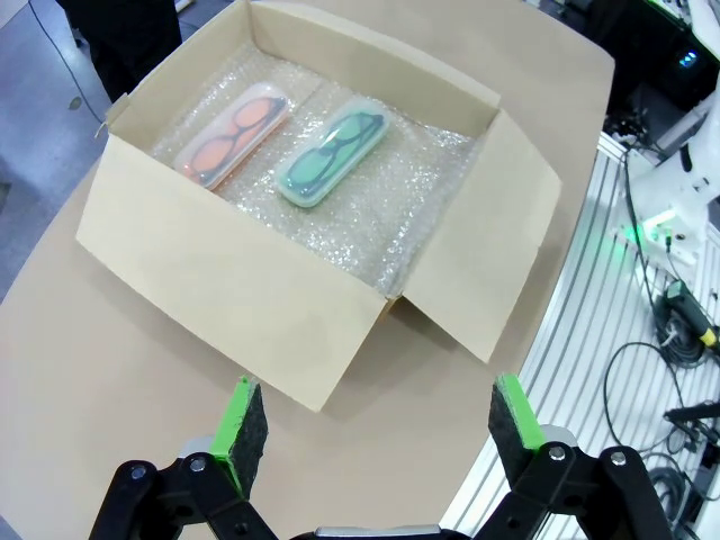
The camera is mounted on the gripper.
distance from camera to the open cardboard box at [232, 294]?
36.0cm

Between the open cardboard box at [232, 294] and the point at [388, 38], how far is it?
34.7cm

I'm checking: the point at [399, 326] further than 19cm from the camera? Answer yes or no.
yes

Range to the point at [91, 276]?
41.1cm

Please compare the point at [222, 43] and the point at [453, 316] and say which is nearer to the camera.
the point at [453, 316]

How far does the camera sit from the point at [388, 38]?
43.5cm

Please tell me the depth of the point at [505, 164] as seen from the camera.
39.5cm

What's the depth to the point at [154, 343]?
40.1cm

